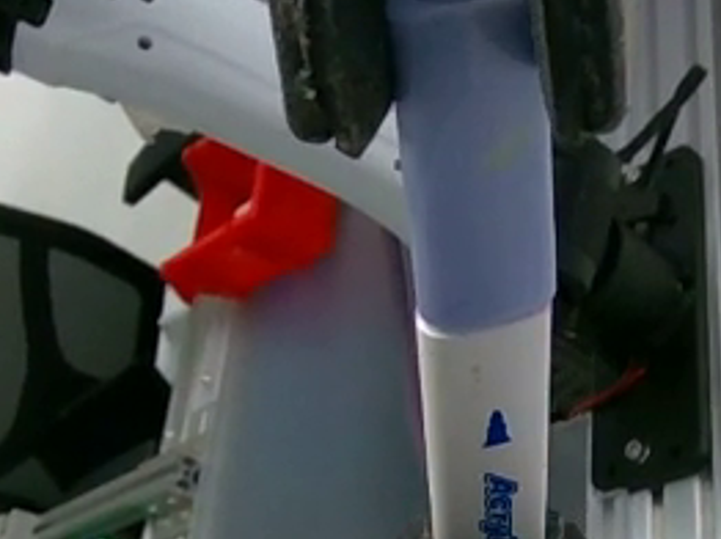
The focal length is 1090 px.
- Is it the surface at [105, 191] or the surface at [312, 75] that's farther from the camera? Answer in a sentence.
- When the surface at [105, 191] and the surface at [312, 75] are compared by camera distance, the farther is the surface at [105, 191].
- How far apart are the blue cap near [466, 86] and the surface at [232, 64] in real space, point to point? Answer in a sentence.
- The segment joining the blue cap near [466, 86] and the surface at [232, 64] has a length of 0.372 meters.
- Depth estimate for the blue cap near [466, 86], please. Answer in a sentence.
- From the viewpoint of this photo, the blue cap near [466, 86] is 0.085 meters away.
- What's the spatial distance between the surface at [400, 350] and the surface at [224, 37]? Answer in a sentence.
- As the crow flies, the surface at [400, 350] to the surface at [224, 37] is 0.349 meters.
